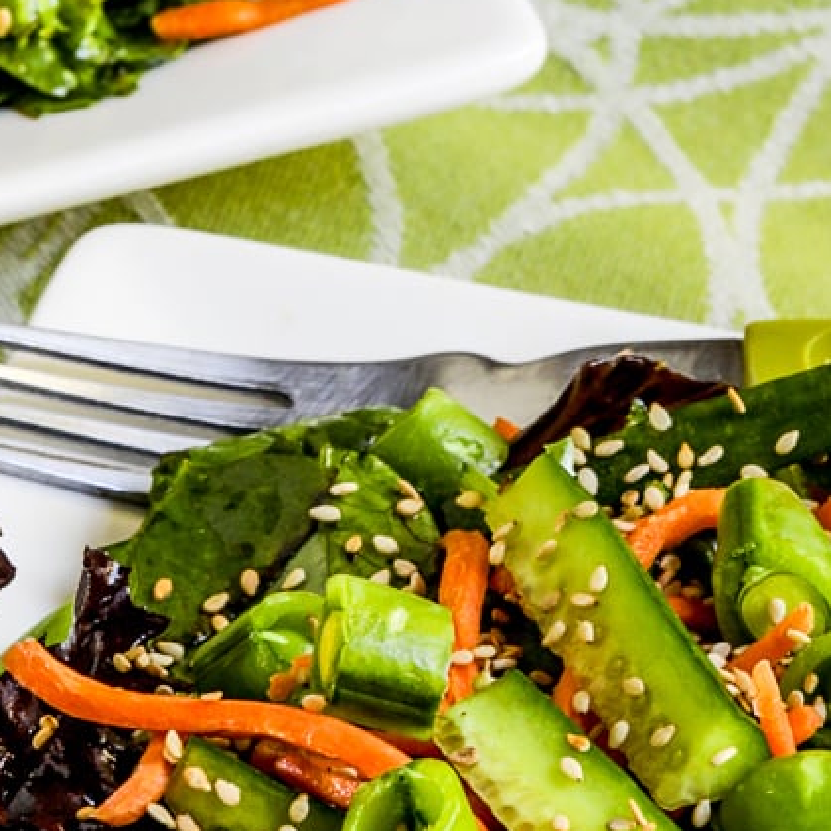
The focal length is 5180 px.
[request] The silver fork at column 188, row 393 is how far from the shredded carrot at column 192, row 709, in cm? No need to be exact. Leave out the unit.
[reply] 6
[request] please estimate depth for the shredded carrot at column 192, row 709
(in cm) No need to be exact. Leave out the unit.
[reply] 54
